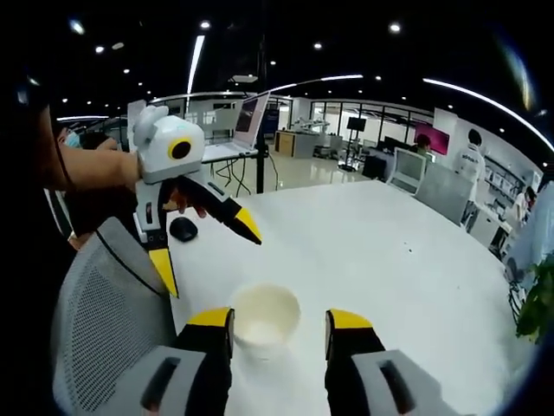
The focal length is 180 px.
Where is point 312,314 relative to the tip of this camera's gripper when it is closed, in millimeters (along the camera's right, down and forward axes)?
(45, 96, 151)

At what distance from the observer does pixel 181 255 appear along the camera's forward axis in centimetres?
37.4

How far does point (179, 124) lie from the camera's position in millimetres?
147

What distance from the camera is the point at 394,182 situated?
188.9cm

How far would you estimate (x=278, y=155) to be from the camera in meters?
4.992

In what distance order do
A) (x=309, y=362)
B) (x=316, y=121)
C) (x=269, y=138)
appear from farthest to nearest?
1. (x=269, y=138)
2. (x=316, y=121)
3. (x=309, y=362)

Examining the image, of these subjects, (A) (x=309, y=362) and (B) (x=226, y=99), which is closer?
(A) (x=309, y=362)

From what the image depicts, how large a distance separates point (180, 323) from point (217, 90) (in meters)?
6.582

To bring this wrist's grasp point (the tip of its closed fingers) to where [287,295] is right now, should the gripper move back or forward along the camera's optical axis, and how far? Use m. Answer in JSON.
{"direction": "forward", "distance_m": 0.059}

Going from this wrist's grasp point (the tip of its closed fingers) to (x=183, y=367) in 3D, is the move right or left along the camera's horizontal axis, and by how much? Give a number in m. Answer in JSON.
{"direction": "left", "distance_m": 0.045}

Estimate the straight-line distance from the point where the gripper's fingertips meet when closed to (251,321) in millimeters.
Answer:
75

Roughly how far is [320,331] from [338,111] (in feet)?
20.665

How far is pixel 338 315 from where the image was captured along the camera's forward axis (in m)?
0.095

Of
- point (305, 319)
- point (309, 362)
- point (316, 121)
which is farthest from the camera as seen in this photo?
point (316, 121)

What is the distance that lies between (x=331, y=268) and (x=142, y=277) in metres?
0.372

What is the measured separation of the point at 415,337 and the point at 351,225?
384 millimetres

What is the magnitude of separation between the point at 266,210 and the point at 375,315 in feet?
1.427

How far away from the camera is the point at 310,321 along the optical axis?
0.870 ft

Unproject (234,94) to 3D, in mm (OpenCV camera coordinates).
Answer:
(-1443, -4243, 4705)

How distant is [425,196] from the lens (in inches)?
43.51

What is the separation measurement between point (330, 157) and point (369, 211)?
4896 mm

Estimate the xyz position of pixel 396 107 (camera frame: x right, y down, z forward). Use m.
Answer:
(3.439, -3.388, 3.654)

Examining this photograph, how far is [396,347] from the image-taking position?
0.681ft

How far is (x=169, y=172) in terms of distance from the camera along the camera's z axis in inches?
6.88

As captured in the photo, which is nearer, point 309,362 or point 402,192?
point 309,362

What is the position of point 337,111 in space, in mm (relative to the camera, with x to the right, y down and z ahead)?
(1913, -3690, 4909)

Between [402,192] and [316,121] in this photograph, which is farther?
[316,121]
